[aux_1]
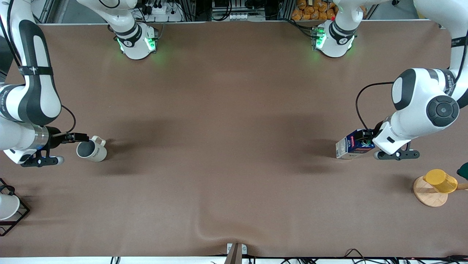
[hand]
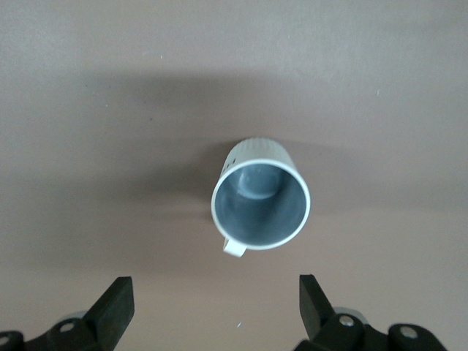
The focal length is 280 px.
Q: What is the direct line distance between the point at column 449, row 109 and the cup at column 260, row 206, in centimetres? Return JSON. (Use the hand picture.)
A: {"value_cm": 22.3}
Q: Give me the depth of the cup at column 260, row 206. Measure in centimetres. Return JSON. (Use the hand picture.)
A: {"value_cm": 32.7}
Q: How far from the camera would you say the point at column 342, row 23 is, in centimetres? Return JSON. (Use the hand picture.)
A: {"value_cm": 26.9}
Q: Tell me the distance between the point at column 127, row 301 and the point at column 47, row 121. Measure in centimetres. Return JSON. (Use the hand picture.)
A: {"value_cm": 27.6}
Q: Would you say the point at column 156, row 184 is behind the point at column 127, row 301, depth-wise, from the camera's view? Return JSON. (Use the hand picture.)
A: {"value": true}
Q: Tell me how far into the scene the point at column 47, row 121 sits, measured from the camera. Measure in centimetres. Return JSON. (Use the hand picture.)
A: {"value_cm": 32.4}
